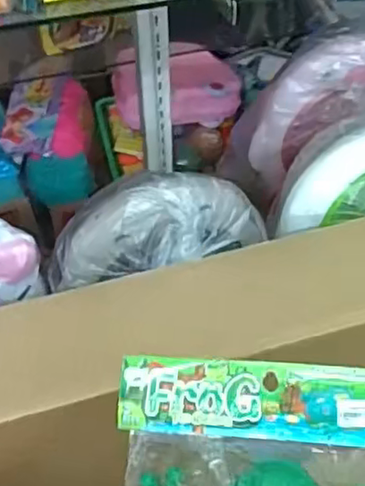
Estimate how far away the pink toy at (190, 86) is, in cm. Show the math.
Edges: (112, 87), (240, 83)
True size ≈ 22.2 cm
Apparent size = √((240 − 112)² + (87 − 83)²) = 128 px
Focal length ≈ 640 px
Distance = focal length × true size ÷ apparent size = 640 × 22.2 ÷ 128 = 111.0 cm
